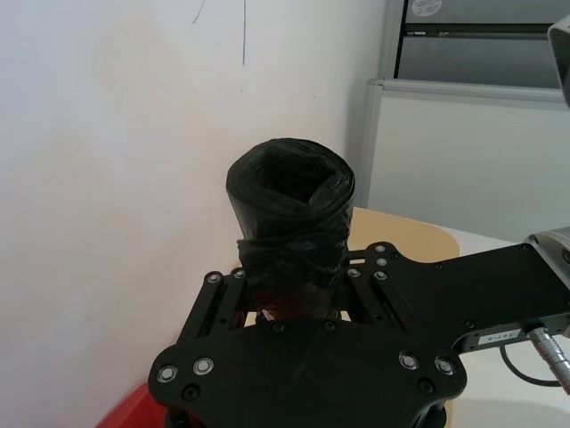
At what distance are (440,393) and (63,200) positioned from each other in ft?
0.759

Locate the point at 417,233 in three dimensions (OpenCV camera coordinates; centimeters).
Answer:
(20.4, 3.0, 53.5)

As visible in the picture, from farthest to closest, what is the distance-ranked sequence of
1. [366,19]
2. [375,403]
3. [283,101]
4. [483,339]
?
[366,19], [283,101], [483,339], [375,403]

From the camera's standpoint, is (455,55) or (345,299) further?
(455,55)

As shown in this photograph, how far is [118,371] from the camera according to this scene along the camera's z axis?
0.295 meters

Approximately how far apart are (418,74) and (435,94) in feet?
1.475

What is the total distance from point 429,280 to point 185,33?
25.8 centimetres

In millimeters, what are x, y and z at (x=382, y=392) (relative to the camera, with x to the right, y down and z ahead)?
(30, 55, 107)

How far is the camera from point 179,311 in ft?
1.219

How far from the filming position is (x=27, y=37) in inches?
7.10

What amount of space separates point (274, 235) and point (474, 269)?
10.9 centimetres

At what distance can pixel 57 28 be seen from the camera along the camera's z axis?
192 mm

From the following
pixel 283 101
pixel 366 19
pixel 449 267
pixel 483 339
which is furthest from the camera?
pixel 366 19

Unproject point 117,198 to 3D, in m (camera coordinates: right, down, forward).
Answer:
(-0.127, -0.012, 0.265)

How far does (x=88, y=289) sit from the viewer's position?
0.254 meters

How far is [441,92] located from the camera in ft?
2.481

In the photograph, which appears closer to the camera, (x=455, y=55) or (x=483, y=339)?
(x=483, y=339)

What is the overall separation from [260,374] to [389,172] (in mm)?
819

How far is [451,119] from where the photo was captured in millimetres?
772

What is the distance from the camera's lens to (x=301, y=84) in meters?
0.510

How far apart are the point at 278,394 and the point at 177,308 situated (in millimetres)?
284

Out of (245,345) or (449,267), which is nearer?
(245,345)

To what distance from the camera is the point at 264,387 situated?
111 millimetres
